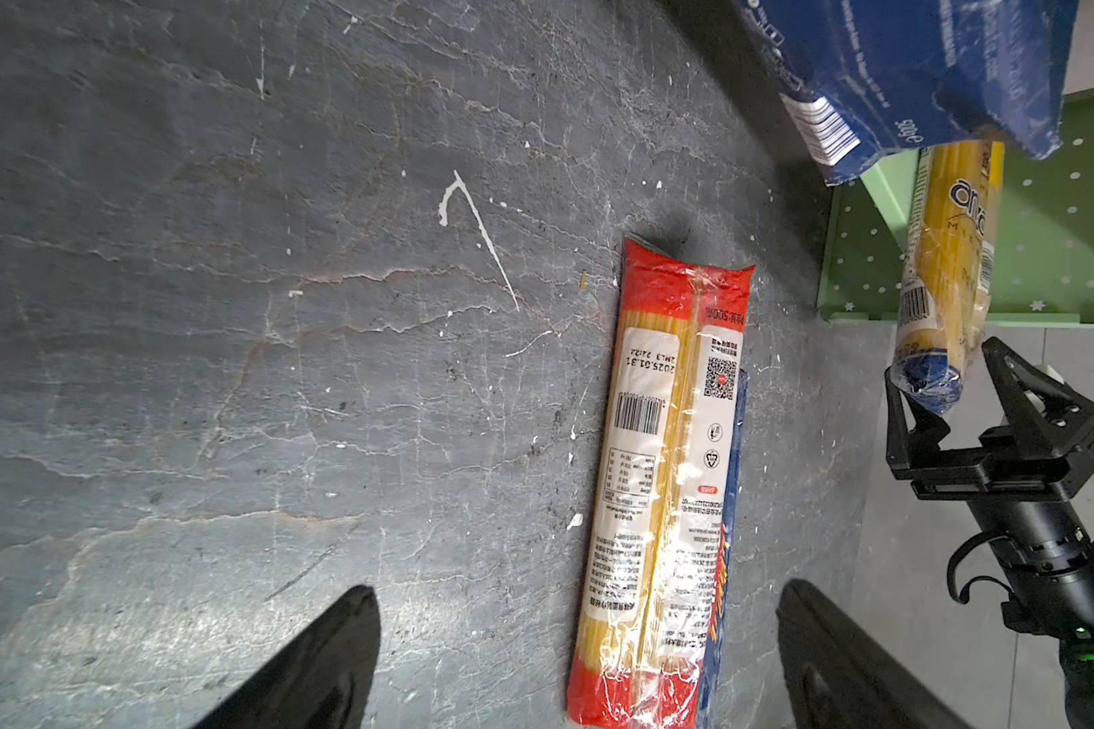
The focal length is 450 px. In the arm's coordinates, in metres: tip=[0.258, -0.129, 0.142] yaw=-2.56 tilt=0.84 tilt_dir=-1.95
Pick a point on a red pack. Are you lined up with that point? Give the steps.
Red pack: at (662, 496)
Spot straight below the gripper: (364, 478)
Error right in the image ≈ 0.158 m
Error up in the image ≈ -0.032 m
Image right, in the arm's axes = (cos(yaw), sin(yaw)) = (cos(-2.56), sin(-2.56)) = (-0.836, -0.549)
Image up, in the arm's axes = (-sin(yaw), cos(yaw)) = (0.549, -0.836)
Move = error right × image right + error up × image up = 0.158 × (-0.836, -0.549) + (-0.032) × (0.549, -0.836) = (-0.150, -0.060) m
Goal = tip + move = (0.258, -0.129) + (-0.150, -0.060) = (0.108, -0.189) m
Length of the move = √((-0.150)² + (-0.060)²) = 0.162 m
Lined up (within 0.02 m)? 0.162 ≥ 0.02, so no
